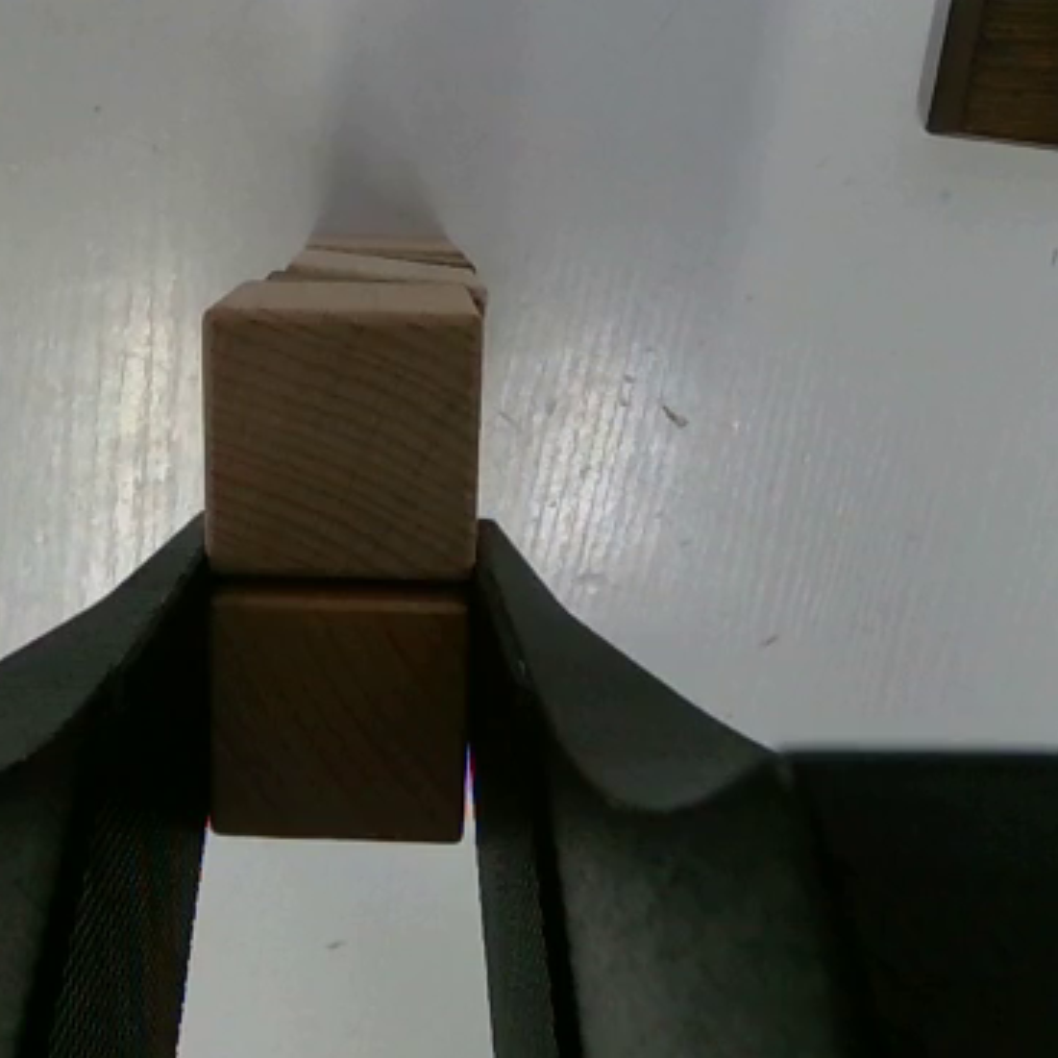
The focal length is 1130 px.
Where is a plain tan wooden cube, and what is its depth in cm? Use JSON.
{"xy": [338, 713], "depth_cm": 12.4}
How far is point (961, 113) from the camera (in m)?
0.221
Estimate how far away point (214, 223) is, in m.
0.232
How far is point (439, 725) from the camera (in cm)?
12.4
